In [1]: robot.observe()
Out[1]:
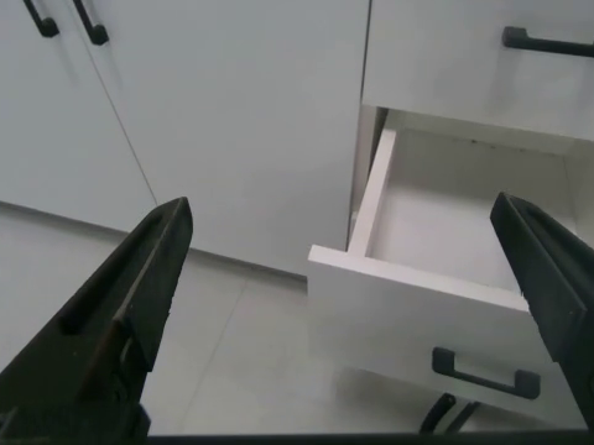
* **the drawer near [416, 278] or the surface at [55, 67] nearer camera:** the drawer near [416, 278]
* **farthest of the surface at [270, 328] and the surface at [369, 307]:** the surface at [270, 328]
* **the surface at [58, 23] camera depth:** 55 cm
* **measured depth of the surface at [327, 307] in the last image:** 40 cm
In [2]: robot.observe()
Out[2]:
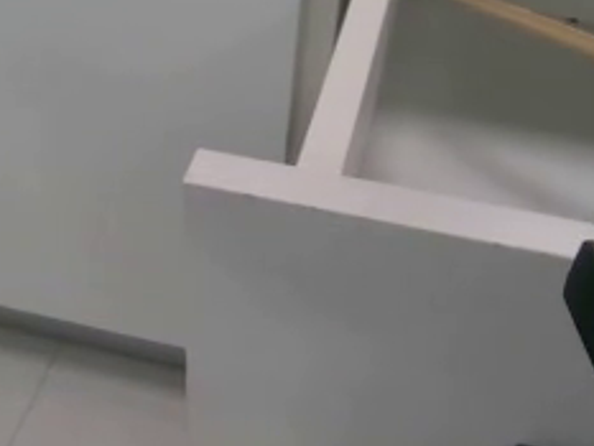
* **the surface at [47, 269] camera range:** 70 cm
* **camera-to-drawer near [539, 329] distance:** 28 cm
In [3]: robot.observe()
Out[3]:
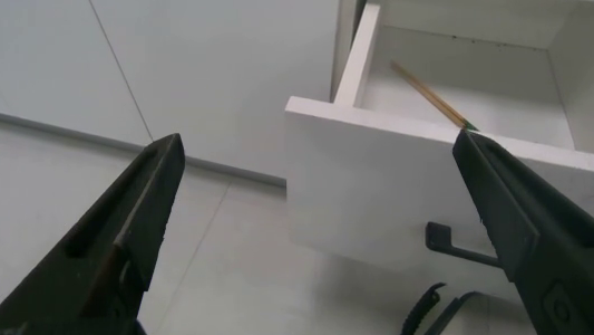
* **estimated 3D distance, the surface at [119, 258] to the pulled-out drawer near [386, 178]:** 25 cm
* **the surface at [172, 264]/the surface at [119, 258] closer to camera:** the surface at [119, 258]
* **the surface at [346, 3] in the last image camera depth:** 45 cm
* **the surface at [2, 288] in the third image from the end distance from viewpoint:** 98 cm
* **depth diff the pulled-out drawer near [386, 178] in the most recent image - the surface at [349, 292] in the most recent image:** -43 cm
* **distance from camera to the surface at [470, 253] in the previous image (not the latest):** 27 cm
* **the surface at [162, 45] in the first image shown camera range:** 53 cm
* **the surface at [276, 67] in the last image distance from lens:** 55 cm
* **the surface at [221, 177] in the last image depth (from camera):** 90 cm
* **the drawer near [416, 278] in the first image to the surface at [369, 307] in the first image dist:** 6 cm
